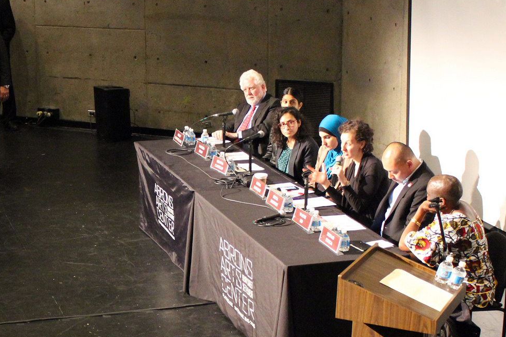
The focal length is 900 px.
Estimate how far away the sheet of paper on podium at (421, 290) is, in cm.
338.7
